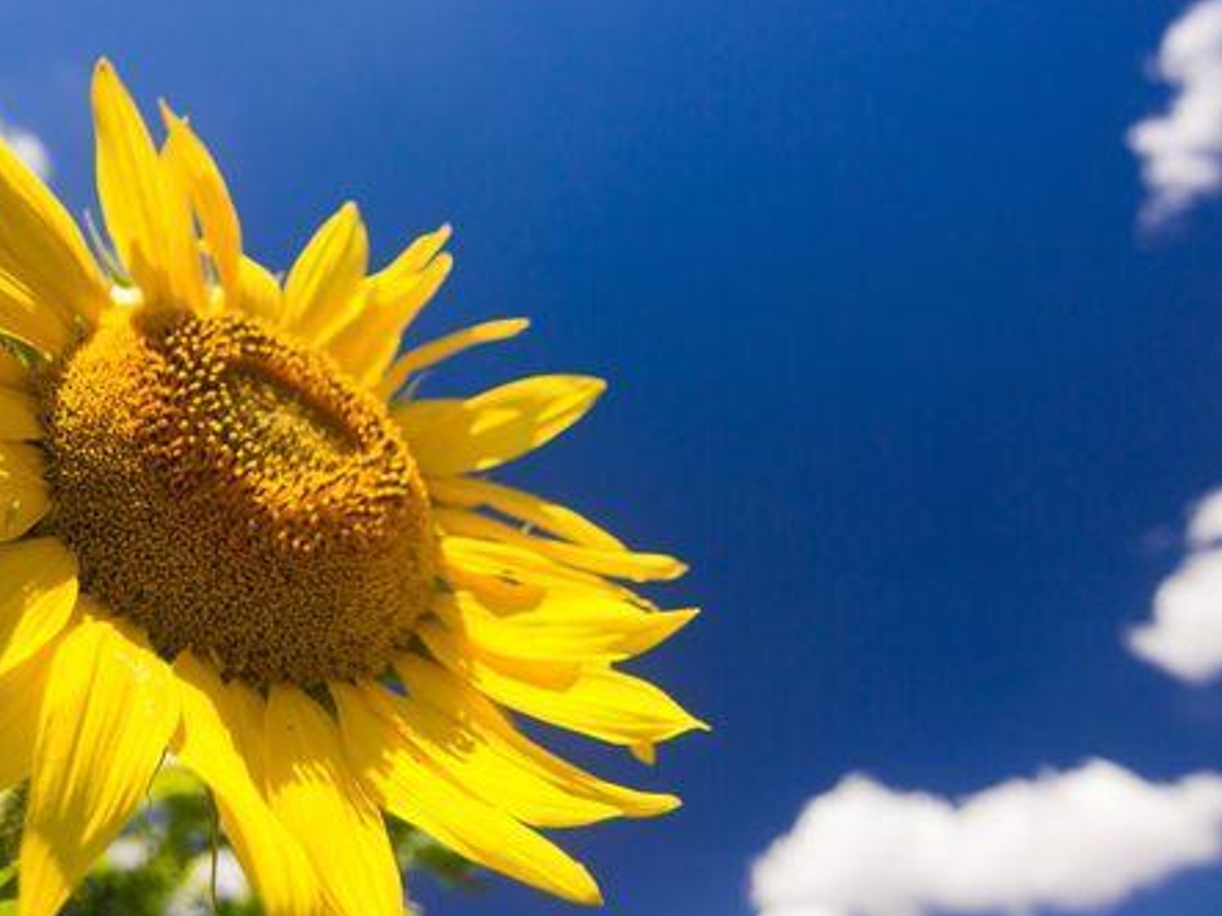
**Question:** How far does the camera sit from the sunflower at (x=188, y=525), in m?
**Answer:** 0.445

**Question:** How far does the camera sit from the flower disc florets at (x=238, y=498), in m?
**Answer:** 0.468

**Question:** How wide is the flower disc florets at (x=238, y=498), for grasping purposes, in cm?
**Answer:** 10.6

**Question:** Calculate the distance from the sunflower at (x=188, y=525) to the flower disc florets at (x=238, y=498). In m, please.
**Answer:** 0.025

